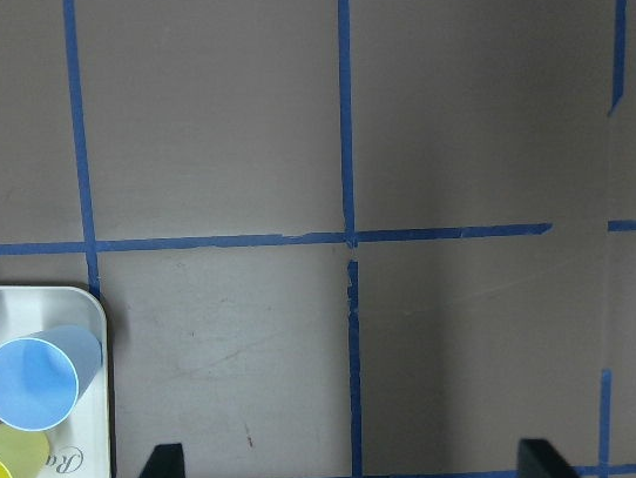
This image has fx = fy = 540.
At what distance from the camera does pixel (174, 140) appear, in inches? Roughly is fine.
approx. 19 inches
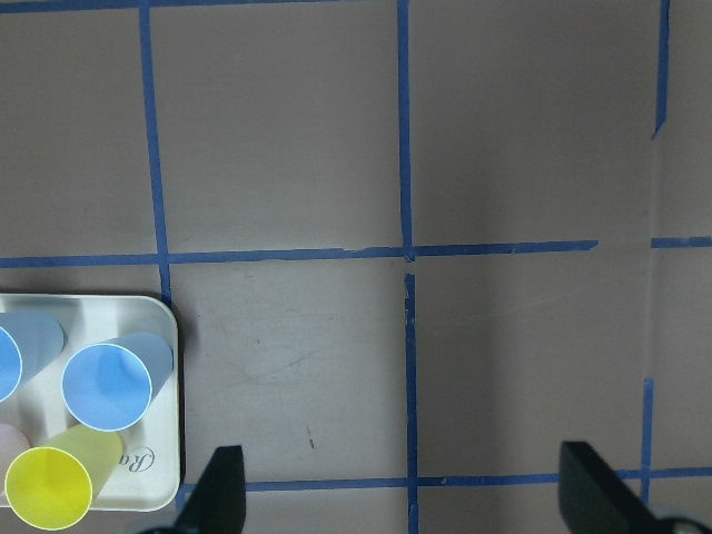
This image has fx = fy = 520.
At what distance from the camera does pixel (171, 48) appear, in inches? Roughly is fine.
approx. 19 inches
